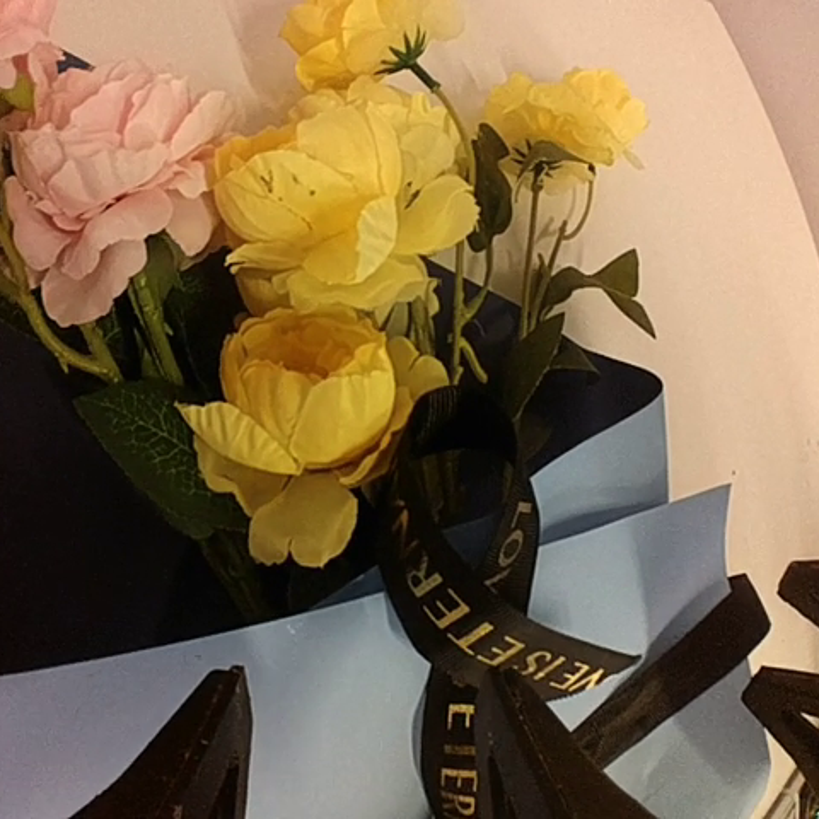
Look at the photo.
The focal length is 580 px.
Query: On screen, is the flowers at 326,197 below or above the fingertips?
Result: above
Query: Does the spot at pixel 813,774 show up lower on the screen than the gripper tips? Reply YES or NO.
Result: YES
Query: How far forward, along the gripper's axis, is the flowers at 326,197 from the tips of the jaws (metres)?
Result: approx. 0.057 m
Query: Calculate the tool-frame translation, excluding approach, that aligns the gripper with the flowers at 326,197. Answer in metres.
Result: 0.010 m left, 0.075 m up
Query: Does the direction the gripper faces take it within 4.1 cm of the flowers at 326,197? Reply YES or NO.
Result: NO
